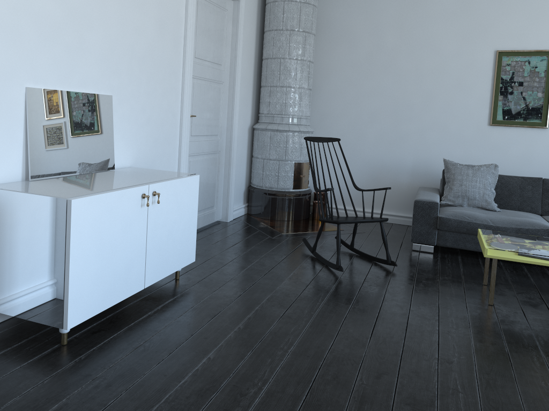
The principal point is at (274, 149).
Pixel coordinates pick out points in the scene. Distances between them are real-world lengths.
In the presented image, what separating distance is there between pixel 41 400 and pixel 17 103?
145 cm

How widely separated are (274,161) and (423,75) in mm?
1963

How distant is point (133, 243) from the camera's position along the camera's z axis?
261 cm

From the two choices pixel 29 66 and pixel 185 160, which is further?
pixel 185 160

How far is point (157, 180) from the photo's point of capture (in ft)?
26.5

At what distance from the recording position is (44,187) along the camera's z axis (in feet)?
23.1

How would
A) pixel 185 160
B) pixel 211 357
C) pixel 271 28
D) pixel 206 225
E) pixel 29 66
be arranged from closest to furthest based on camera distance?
pixel 211 357
pixel 29 66
pixel 185 160
pixel 206 225
pixel 271 28

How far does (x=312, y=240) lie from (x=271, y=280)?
126 cm

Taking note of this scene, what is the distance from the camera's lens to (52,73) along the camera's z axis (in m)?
2.69

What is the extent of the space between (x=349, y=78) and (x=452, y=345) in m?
3.66

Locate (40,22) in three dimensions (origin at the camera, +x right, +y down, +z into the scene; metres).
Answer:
(-1.28, -0.70, 2.58)

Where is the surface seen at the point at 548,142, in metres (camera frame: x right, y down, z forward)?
(2.90, -0.07, 4.99)

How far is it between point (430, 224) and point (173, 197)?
8.16 ft

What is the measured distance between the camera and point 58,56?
272cm

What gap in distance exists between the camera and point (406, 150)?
5474mm

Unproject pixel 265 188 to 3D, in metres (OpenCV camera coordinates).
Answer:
(-0.11, 0.45, 5.35)

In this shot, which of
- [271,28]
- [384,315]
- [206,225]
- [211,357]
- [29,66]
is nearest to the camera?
[211,357]

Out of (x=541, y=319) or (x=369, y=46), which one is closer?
(x=541, y=319)

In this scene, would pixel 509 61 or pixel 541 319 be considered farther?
pixel 509 61

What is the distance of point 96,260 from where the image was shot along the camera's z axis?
233 cm

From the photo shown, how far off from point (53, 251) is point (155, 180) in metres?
5.95

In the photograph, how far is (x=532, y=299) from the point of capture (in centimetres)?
329

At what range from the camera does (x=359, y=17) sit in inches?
220
